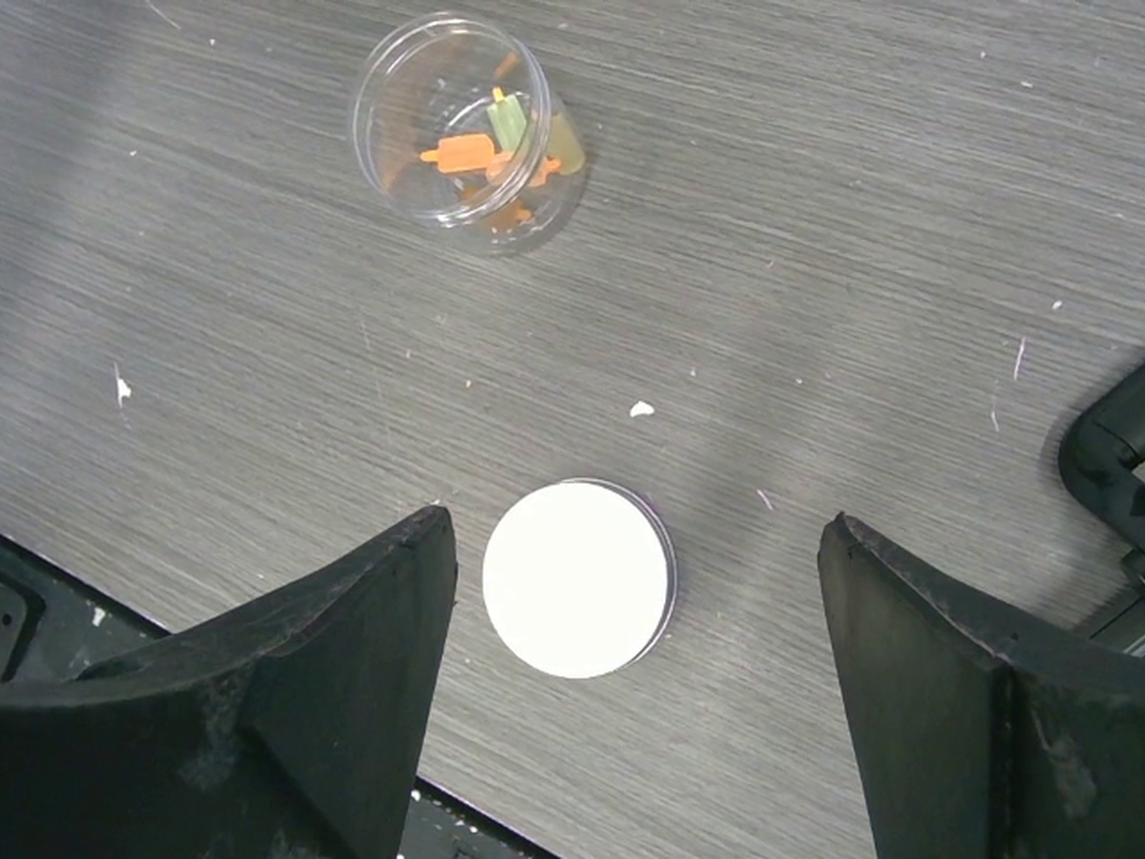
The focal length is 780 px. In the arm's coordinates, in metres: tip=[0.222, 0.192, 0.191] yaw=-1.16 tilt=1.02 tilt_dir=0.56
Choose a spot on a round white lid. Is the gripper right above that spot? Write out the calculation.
Round white lid: pixel (578, 589)
Going straight down, the gripper lands at: (743, 535)
Error right in the image ≈ -0.068 m
Error up in the image ≈ -0.022 m
Image right, in the arm's axes = (cos(yaw), sin(yaw)) = (cos(-1.16), sin(-1.16)) = (0.399, -0.917)
Image up, in the arm's axes = (-sin(yaw), cos(yaw)) = (0.917, 0.399)
Move = error right × image right + error up × image up = -0.068 × (0.399, -0.917) + (-0.022) × (0.917, 0.399) = (-0.047, 0.054) m
Goal = tip + move = (0.222, 0.192) + (-0.047, 0.054) = (0.175, 0.246) m
Length of the move = √((-0.047)² + 0.054²) = 0.072 m
Lined up (within 0.02 m)? 0.072 ≥ 0.02, so no
